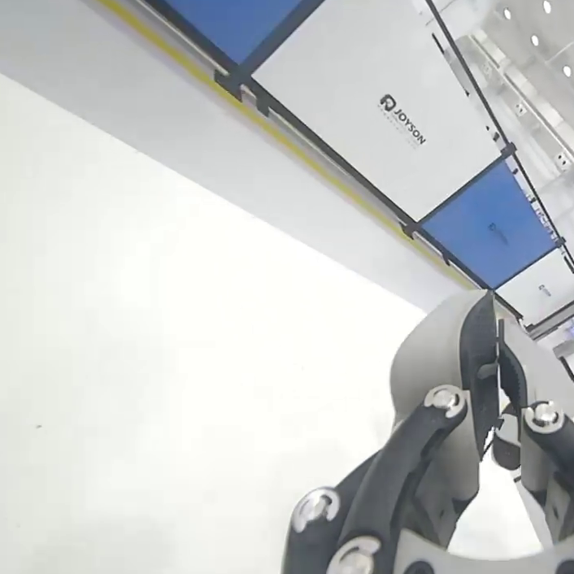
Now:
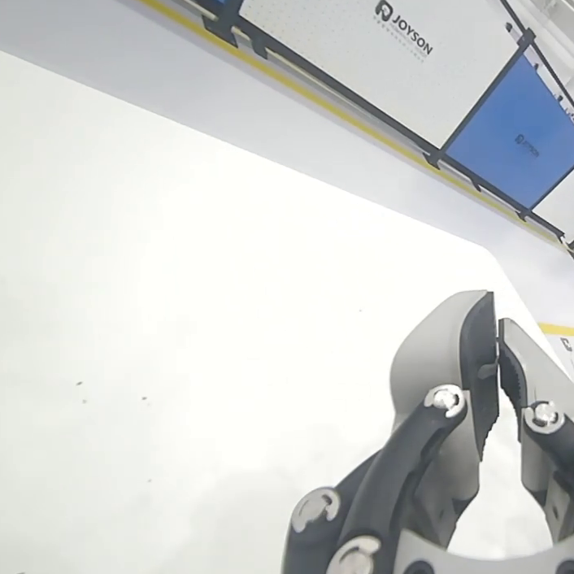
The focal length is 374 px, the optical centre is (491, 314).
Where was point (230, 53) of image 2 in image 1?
[236, 108]
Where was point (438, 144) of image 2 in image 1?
[416, 218]
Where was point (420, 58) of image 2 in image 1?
[413, 145]
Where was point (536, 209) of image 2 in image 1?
[499, 290]
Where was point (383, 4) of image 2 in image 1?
[388, 98]
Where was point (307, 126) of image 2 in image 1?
[293, 183]
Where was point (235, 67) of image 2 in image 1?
[236, 119]
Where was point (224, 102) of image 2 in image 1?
[217, 147]
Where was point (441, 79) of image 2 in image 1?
[427, 166]
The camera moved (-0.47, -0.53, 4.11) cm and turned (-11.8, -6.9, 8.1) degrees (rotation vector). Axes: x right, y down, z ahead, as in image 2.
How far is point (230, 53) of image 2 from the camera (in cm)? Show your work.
Same point in image 1: (236, 108)
Lens distortion: too large to triangulate
Depth: about 144.4 cm
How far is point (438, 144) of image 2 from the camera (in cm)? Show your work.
Same point in image 1: (416, 218)
Lens distortion: small
Without the rotation = (416, 218) rotated by (11.8, 6.9, -8.1) degrees = (439, 142)
Disparity in y = 142 - 144 = -2 px, too small to triangulate
Depth: about 223.1 cm
